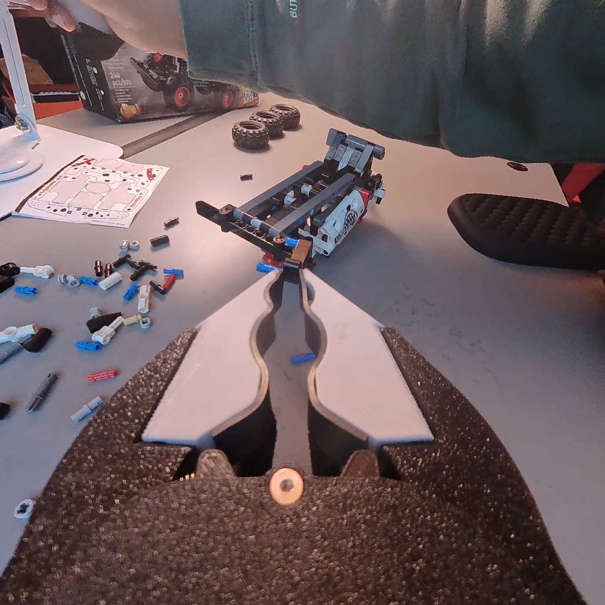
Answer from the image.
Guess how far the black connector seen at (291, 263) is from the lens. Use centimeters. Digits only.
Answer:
14.6
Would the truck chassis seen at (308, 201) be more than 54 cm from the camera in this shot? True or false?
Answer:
False.
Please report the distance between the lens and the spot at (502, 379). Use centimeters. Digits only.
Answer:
22.4
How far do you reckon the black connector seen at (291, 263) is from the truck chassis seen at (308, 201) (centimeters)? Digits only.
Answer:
9.2
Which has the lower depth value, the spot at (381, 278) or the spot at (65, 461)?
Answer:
spot at (65, 461)
